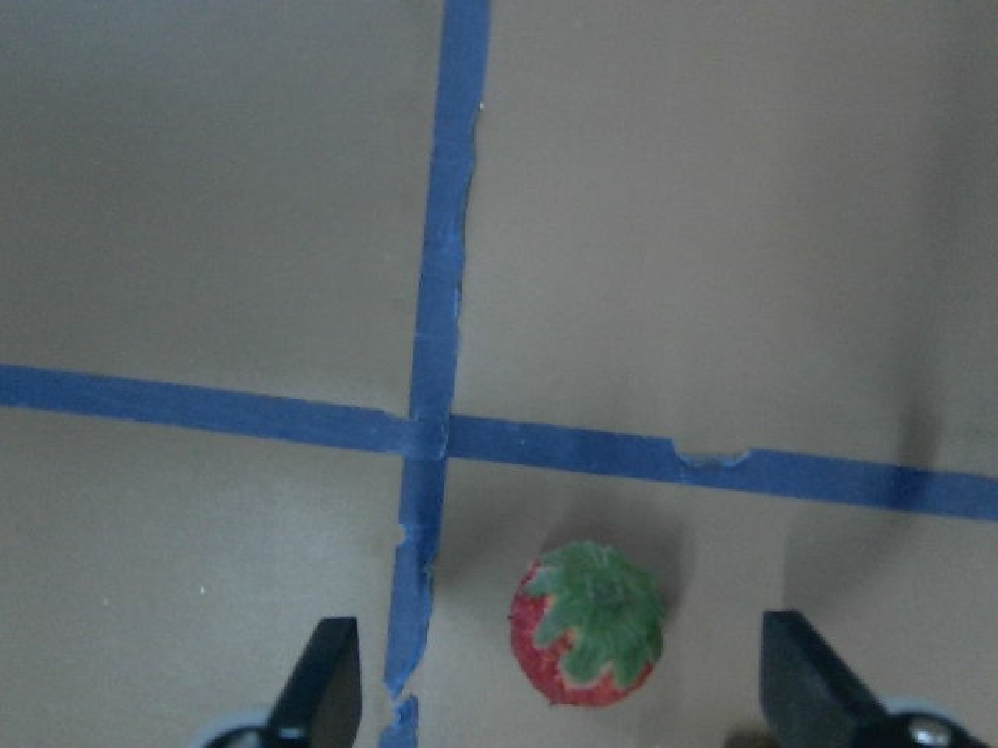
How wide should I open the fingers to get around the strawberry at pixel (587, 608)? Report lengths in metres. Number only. 0.029
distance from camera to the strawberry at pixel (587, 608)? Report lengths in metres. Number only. 0.140
